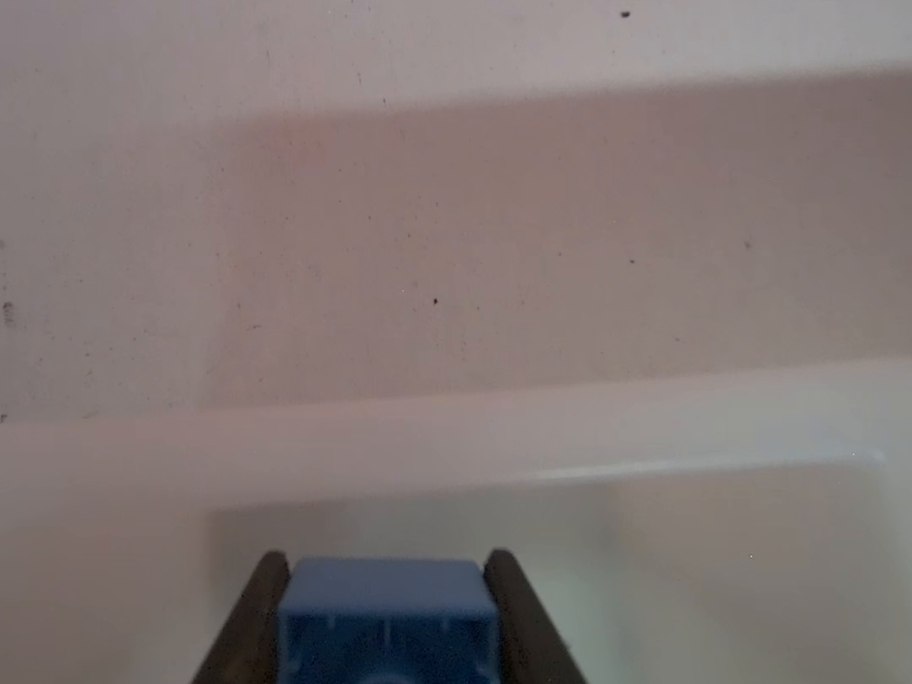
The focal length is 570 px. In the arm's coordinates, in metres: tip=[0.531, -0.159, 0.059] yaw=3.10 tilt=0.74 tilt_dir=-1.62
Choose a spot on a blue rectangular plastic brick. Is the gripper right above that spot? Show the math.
Blue rectangular plastic brick: pixel (386, 628)
Where the gripper would land: (378, 593)
Gap right in the picture: about 0.001 m
Gap up in the picture: about 0.000 m
Picture right, in the arm's axes = (cos(yaw), sin(yaw)) = (cos(3.10), sin(3.10)) = (-0.999, 0.042)
Picture up, in the arm's axes = (-sin(yaw), cos(yaw)) = (-0.042, -0.999)
Move = gap right * picture right + gap up * picture up = 0.001 * (-0.999, 0.042) + 0.000 * (-0.042, -0.999) = (-0.001, 0.000) m
Target = tip + move = (0.531, -0.159) + (-0.001, 0.000) = (0.530, -0.159) m
Length of the move = sqrt((-0.001)^2 + 0.000^2) = 0.001 m
Lined up (within 0.02 m)? 0.001 < 0.02, so yes
